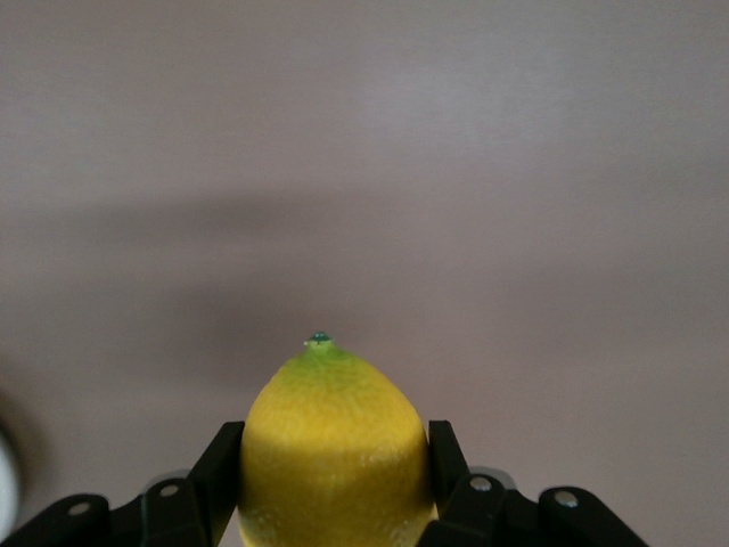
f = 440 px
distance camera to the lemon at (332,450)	11.6 centimetres
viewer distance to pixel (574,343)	37.3 centimetres
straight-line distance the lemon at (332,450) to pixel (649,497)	44.2 centimetres
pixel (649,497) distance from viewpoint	41.6 centimetres
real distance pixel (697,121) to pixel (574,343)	19.5 centimetres
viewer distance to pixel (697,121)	33.1 centimetres
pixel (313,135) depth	32.5 centimetres
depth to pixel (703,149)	33.7 centimetres
